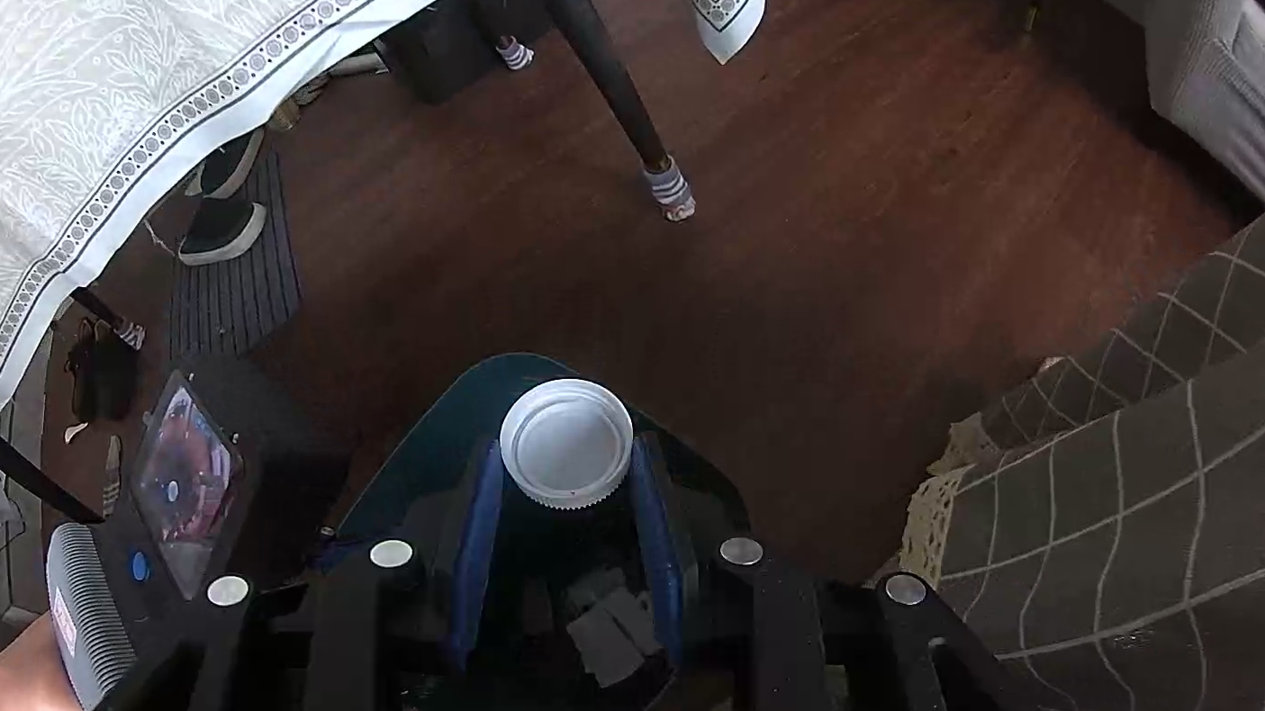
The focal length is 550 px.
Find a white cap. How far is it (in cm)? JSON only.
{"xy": [566, 442], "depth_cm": 12.6}
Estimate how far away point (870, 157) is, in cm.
69.4
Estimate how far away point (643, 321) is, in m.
0.670
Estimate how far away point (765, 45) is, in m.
0.882
